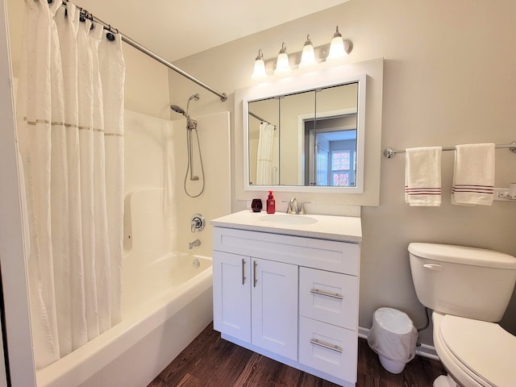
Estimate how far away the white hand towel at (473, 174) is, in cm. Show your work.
Opposite edges: (477, 143), (473, 205)
True size ≈ 33.2 cm
Size in pixels = √((477 - 473)² + (205 - 143)²) = 62 px
Focal length ≈ 210 px
Distance from the camera = focal length × true size / size in pixels = 210 × 33.2 / 62 = 112.5 cm
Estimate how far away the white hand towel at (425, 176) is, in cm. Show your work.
Opposite edges: (423, 147), (422, 206)
True size ≈ 34.5 cm
Size in pixels = √((423 - 422)² + (206 - 147)²) = 59 px
Distance from the camera = focal length × true size / size in pixels = 210 × 34.5 / 59 = 122.8 cm
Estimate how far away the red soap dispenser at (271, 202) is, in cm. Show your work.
Opposite edges: (270, 190), (270, 214)
True size ≈ 18.6 cm
Size in pixels = 214 - 190 = 24 px
Distance from the camera = focal length × true size / size in pixels = 210 × 18.6 / 24 = 162.8 cm
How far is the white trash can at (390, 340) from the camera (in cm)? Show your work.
Opposite edges: (392, 307), (392, 373)
True size ≈ 38.4 cm
Size in pixels = 373 - 307 = 66 px
Distance from the camera = focal length × true size / size in pixels = 210 × 38.4 / 66 = 122.2 cm
